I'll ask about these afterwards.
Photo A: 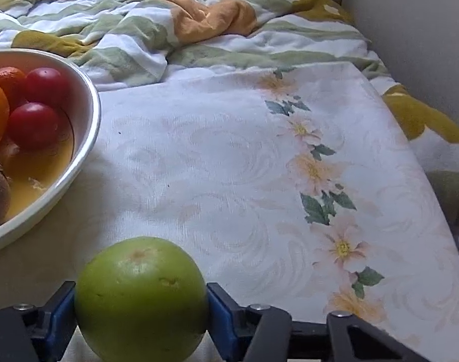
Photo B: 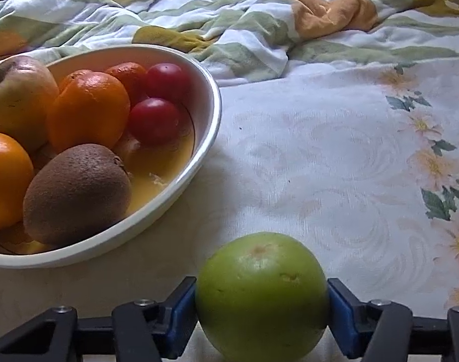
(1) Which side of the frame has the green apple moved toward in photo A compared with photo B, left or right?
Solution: Left.
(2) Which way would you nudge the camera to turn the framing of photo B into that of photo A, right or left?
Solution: Right.
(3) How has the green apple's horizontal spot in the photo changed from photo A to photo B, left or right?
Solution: Right.
